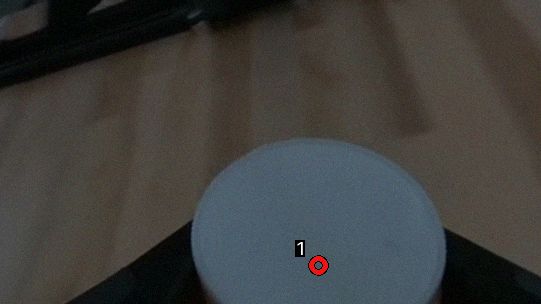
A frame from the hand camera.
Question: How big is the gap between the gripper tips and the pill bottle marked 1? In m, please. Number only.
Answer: 0.033

